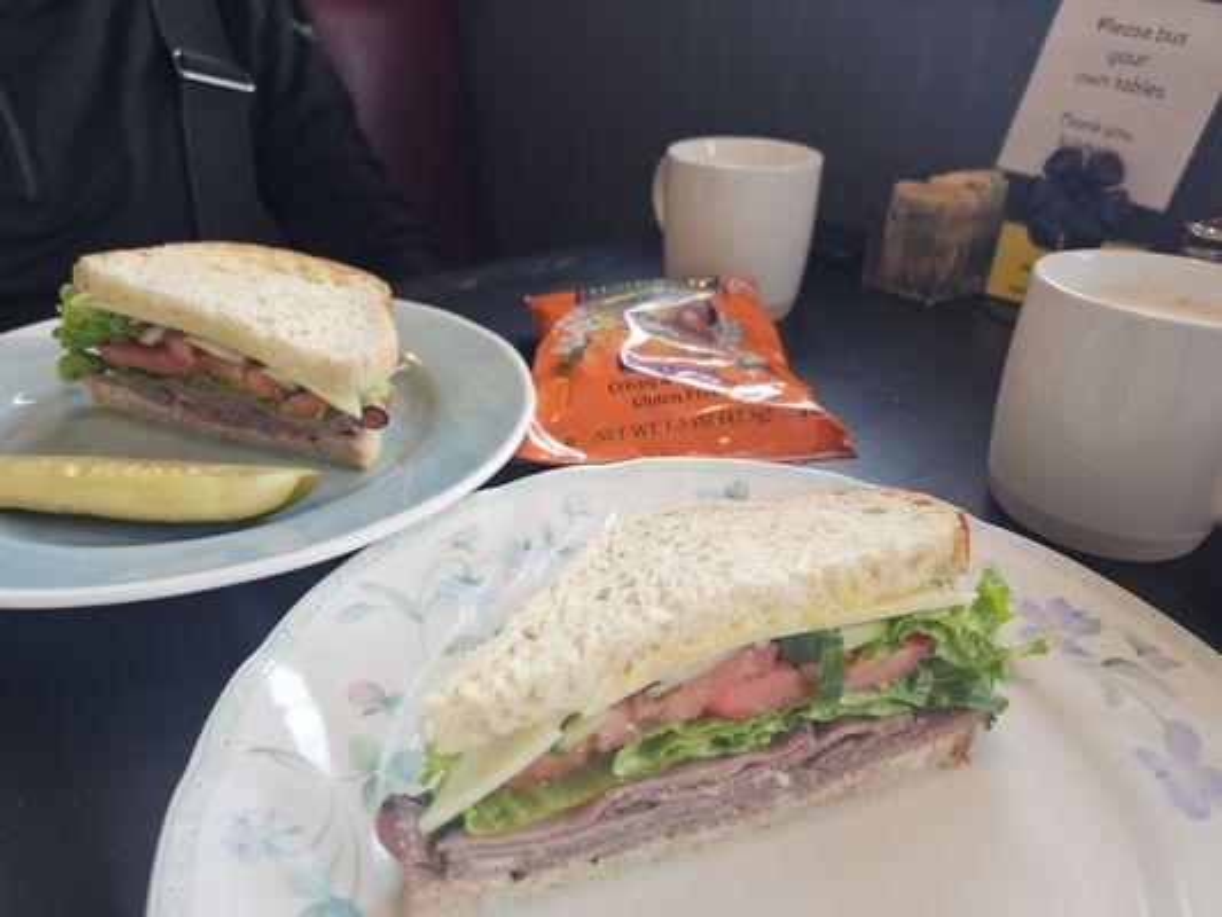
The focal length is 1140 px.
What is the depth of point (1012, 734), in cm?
29.1
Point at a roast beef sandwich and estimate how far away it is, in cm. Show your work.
Pixel: (700, 693)
Endpoints: (379, 826), (993, 574)
Size in pixels = sqrt((993 - 379)^2 + (826 - 574)^2) = 664 px
Real size: about 16.5 cm
Depth = focal length * real size / size in pixels = 1140 * 16.5 / 664 = 28.3 cm
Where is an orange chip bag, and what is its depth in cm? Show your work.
Pixel: (668, 377)
Endpoints: (535, 358), (842, 425)
Size in pixels = sqrt((842 - 535)^2 + (425 - 358)^2) = 314 px
Real size: about 11.6 cm
Depth = focal length * real size / size in pixels = 1140 * 11.6 / 314 = 42.1 cm
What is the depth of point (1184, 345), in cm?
30.3
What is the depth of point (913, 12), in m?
0.542
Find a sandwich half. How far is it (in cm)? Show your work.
Pixel: (235, 345)
Endpoints: (60, 308), (386, 377)
Size in pixels = sqrt((386 - 60)^2 + (377 - 308)^2) = 333 px
Real size: about 13.2 cm
Depth = focal length * real size / size in pixels = 1140 * 13.2 / 333 = 45.2 cm
